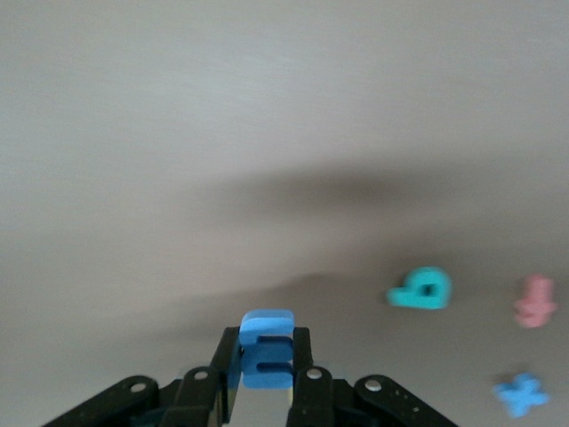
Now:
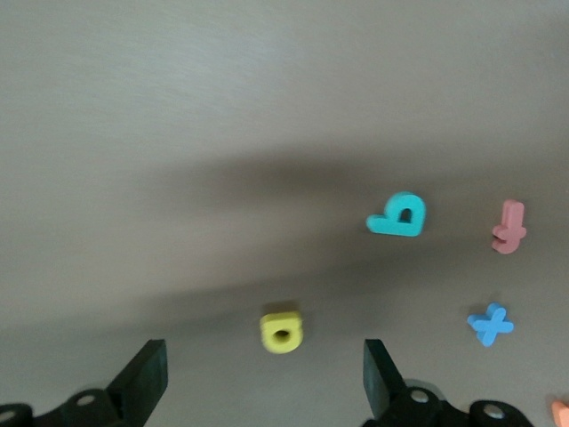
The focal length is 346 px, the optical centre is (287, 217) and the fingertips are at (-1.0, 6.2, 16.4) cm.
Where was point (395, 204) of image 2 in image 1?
[416, 278]
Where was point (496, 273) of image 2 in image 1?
[524, 345]
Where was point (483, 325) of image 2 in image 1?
[510, 396]
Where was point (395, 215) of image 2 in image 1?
[416, 289]
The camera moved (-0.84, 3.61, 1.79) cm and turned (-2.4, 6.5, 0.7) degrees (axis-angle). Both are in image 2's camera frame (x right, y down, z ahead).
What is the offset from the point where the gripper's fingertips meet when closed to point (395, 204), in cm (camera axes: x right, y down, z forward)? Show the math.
In image 1: (416, 278)
Lens distortion: small
With the camera's turn undone = (416, 278) rotated by (2.4, -6.5, -0.7) degrees = (373, 260)
Disparity in y = 260 − 204 = 56 px
Pixels from centre = 260 − 217 = 43 px
Depth = (focal length × move down − pixels from centre × move ahead) ÷ disparity = (346 × 3.61 − 43 × 1.79) ÷ 56 = (1249.06 − 76.97) ÷ 56 = 1172.09 ÷ 56 = 20.9 cm
Right of the camera = (x − centre x) × depth ÷ focal length = (395 − 287) × 20.9 ÷ 346 = 6.5 cm
Down from the camera = (y − centre y) × depth ÷ focal length = (204 − 217) × 20.9 ÷ 346 = -0.8 cm
Offset = (right, down, depth) − fingertips = (6.5, -0.8, 20.9) − (-1.0, 6.2, 16.4) = (7.5, -7.0, 4.5) cm
Between the fingers? no
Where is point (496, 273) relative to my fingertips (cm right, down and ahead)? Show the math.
In image 1: (524, 345)
Lens distortion: small
With the camera's turn undone = (524, 345) rotated by (2.4, -6.5, -0.7) degrees = (469, 319)
Disparity in y = 319 − 273 = 46 px
Pixels from centre = 319 − 217 = 102 px
Depth = (focal length × move down − pixels from centre × move ahead) ÷ disparity = (346 × 3.61 − 102 × 1.79) ÷ 46 = (1249.06 − 182.58) ÷ 46 = 1066.48 ÷ 46 = 23.2 cm
Right of the camera ≈ 14.2 cm
Down from the camera ≈ 3.8 cm
Offset = (right, down, depth) − fingertips = (14.2, 3.8, 23.2) − (-1.0, 6.2, 16.4) = (15.2, -2.4, 6.8) cm
Between the fingers? no
